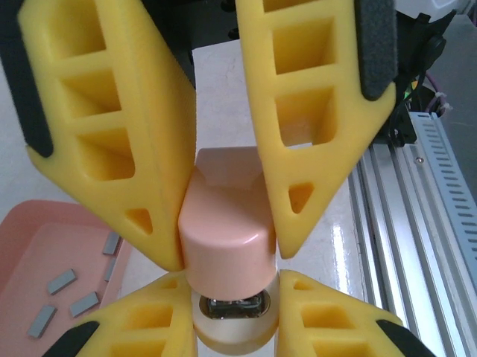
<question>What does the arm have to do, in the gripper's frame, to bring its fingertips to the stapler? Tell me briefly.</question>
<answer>0.3 centimeters left, 3.8 centimeters up and 1.8 centimeters back, gripper frame.</answer>
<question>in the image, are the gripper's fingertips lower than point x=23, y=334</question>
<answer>No.</answer>
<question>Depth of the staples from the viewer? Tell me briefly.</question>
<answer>That's 29.9 centimeters.</answer>
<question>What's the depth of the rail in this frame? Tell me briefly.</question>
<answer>About 35.0 centimeters.</answer>
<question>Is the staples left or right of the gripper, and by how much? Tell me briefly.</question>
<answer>About 17.8 centimeters left, I think.</answer>
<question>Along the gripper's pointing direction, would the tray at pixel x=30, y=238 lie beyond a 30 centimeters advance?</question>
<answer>No.</answer>
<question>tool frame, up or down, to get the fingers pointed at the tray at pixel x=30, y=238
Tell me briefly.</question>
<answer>You'd move down.</answer>
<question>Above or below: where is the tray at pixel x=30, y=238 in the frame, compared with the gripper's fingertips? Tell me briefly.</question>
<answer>In the frame, the tray at pixel x=30, y=238 is above the gripper's fingertips.</answer>
